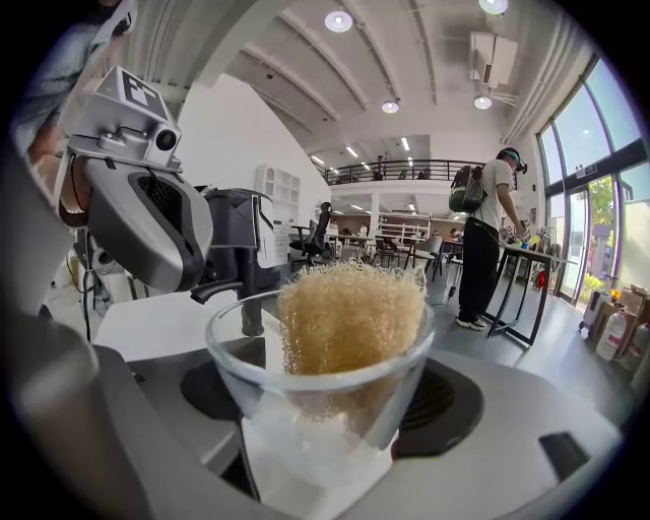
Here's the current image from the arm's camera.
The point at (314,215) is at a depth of 4.031 meters.
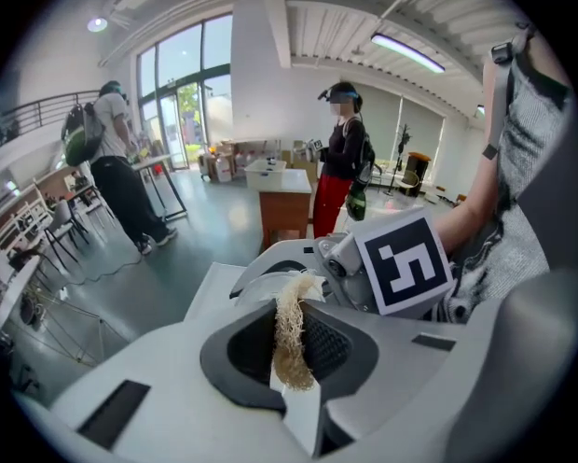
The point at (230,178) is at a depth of 2.714 meters.
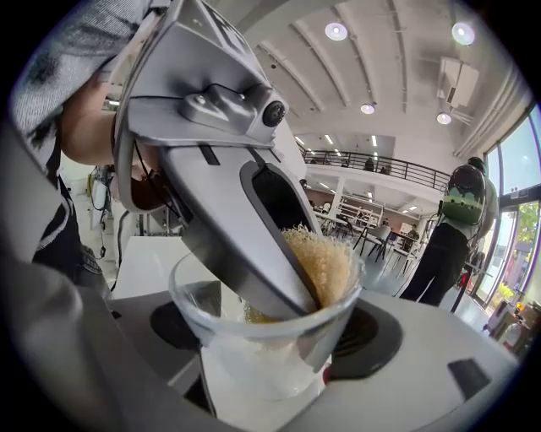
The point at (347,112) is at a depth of 4.602 meters.
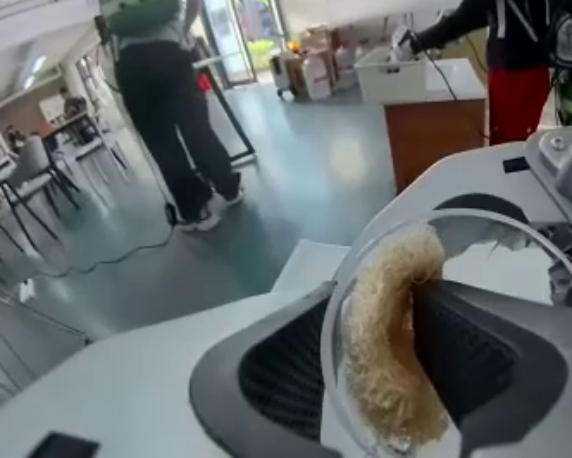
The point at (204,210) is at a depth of 1.472 meters.
